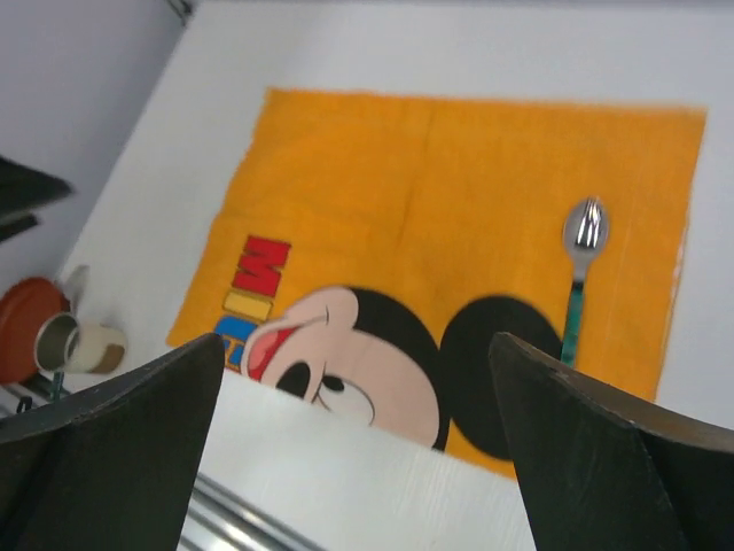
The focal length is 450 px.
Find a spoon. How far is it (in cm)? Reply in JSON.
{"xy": [587, 223], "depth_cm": 45.2}
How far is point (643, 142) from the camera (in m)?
0.475
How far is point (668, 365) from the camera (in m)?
0.412
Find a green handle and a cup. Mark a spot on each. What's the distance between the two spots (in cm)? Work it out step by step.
Green handle: at (577, 289), depth ≈ 45.4 cm
Cup: at (70, 344), depth ≈ 56.8 cm
Difference across the image ≈ 59.7 cm
Depth difference = 56.8 − 45.4 = 11.4 cm
Total distance = √(difference across the image² + depth difference²) = √(59.7² + 11.4²) = 60.8 cm
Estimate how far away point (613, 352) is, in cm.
42.8
